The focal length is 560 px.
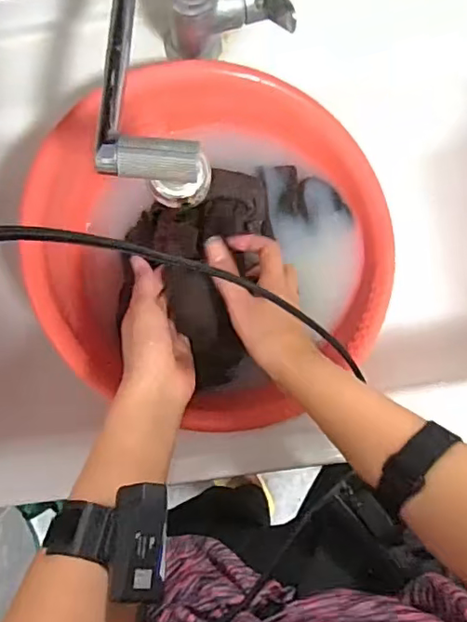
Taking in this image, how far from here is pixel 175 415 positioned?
0.418 meters

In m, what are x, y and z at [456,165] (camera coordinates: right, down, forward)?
(0.251, -0.163, 0.665)

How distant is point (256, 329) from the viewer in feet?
1.433

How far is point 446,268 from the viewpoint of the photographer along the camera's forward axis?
701 mm

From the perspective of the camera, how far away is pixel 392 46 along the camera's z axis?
65.4 cm

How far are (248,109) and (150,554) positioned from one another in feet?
1.450

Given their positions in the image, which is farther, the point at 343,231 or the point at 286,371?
the point at 343,231

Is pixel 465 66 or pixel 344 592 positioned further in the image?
pixel 465 66

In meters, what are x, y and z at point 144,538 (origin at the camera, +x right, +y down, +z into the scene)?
(-0.055, 0.141, 0.336)

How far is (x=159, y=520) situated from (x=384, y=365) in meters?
0.500

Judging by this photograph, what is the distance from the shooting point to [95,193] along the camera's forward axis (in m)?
0.587

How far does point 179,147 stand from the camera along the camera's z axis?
1.266ft

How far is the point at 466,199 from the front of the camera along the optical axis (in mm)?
665

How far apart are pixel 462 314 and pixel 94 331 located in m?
0.441

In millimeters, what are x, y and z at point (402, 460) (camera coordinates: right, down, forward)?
(110, 99, 368)

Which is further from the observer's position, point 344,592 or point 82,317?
point 82,317

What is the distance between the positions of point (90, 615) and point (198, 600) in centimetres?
7.7

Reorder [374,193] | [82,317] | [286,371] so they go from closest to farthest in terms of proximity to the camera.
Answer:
[286,371] < [82,317] < [374,193]

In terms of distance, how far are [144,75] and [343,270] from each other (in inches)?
11.08

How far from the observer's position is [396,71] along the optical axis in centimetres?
66.2

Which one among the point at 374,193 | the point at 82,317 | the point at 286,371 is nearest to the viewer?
the point at 286,371

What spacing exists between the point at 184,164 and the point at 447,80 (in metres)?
0.393

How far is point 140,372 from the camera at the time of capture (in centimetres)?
41.5
